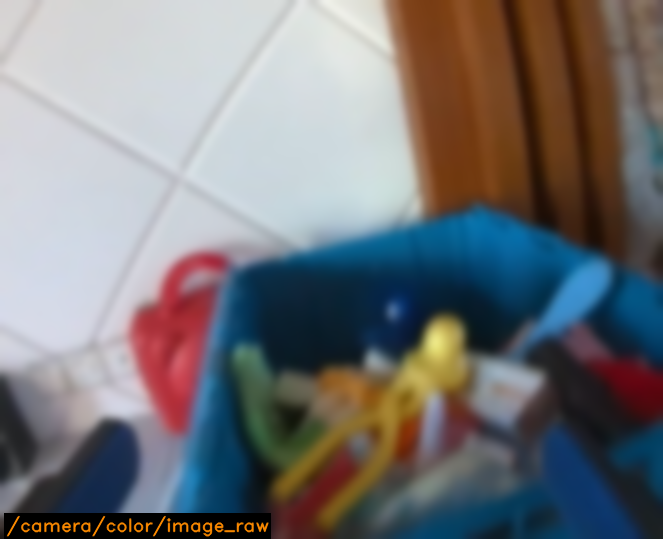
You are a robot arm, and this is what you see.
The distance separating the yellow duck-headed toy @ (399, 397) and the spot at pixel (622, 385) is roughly 0.175 m.
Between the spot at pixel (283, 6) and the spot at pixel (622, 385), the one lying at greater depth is the spot at pixel (283, 6).
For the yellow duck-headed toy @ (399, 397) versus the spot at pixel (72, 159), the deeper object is the spot at pixel (72, 159).
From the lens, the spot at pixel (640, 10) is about 0.867 m away.
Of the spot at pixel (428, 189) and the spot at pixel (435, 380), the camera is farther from the spot at pixel (428, 189).
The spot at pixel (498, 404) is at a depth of 0.323 m.
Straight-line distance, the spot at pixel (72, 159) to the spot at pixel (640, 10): 1.254 m.
